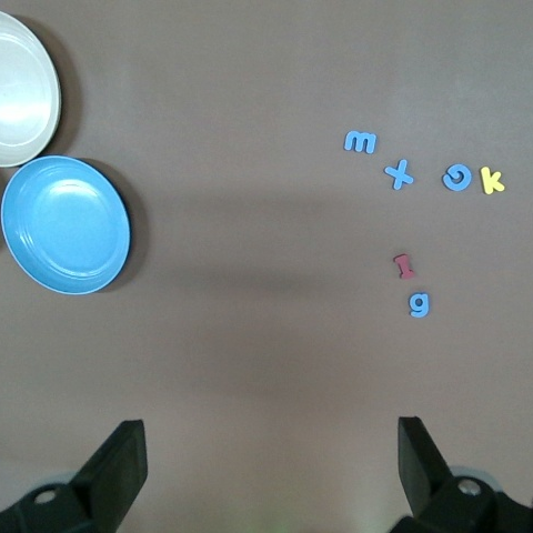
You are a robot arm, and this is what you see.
The blue X-shaped letter is located 0.44m from the end effector's fingertips.
